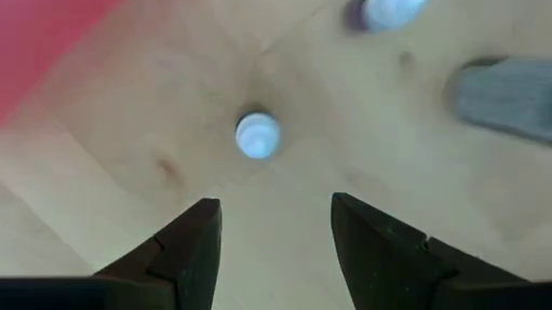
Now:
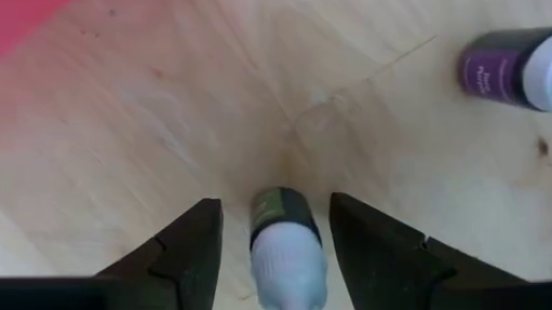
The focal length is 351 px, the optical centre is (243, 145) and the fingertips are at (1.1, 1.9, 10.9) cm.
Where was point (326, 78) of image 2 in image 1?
[270, 31]
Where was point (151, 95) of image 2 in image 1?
[167, 57]
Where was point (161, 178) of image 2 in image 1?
[179, 108]
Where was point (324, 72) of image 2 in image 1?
[268, 28]
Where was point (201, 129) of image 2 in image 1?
[199, 73]
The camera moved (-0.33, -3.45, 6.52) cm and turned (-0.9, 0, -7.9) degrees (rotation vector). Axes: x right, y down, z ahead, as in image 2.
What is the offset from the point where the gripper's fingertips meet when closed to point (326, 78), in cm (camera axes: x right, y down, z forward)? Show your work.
Same point in image 1: (270, 31)
Lens distortion: small
Corrected for the turn = (270, 31) rotated by (0.9, 0, 7.9) degrees = (286, 30)
Parallax in y = 30 − 78 = -48 px
Pixels from centre = 30 − 145 = -115 px
Depth = (focal length × move down − pixels from centre × move ahead) ÷ parallax = (351 × (-3.45) − (-115) × 6.52) ÷ (-48) = (-1210.95 − (-749.8)) ÷ (-48) = -461.15 ÷ (-48) = 9.6 cm
Right of the camera = (x − centre x) × depth ÷ focal length = (326 − 243) × 9.6 ÷ 351 = 2.3 cm
Down from the camera = (y − centre y) × depth ÷ focal length = (78 − 145) × 9.6 ÷ 351 = -1.8 cm
From the fingertips = (right, down, depth) − fingertips = (2.3, -1.8, 9.6) − (1.1, 1.9, 10.9) = (1.2, -3.7, -1.3) cm
Between the fingers? no
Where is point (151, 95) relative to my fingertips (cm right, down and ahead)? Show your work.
Same point in image 1: (167, 57)
Lens distortion: small
Corrected for the turn = (167, 57) rotated by (0.9, 0, 7.9) degrees = (180, 41)
Parallax in y = 41 − 95 = -54 px
Pixels from centre = 41 − 145 = -104 px
Depth = (focal length × move down − pixels from centre × move ahead) ÷ parallax = (351 × (-3.45) − (-104) × 6.52) ÷ (-54) = (-1210.95 − (-678.08)) ÷ (-54) = -532.87 ÷ (-54) = 9.9 cm
Right of the camera = (x − centre x) × depth ÷ focal length = (151 − 243) × 9.9 ÷ 351 = -2.6 cm
Down from the camera = (y − centre y) × depth ÷ focal length = (95 − 145) × 9.9 ÷ 351 = -1.4 cm
From the fingertips = (right, down, depth) − fingertips = (-2.6, -1.4, 9.9) − (1.1, 1.9, 10.9) = (-3.7, -3.3, -1.0) cm
Between the fingers? no
